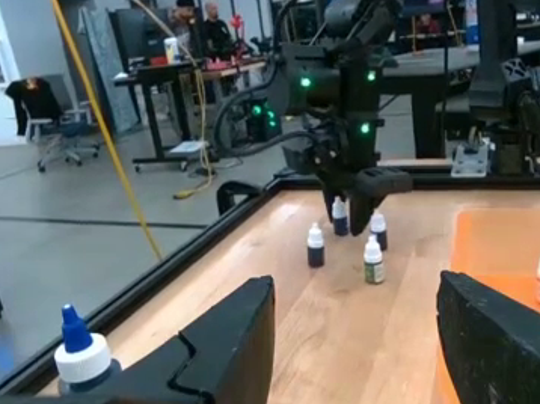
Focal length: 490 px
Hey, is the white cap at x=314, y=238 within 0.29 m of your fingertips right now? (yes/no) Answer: no
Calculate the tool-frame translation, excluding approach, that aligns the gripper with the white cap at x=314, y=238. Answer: left: 0.004 m, down: 0.170 m
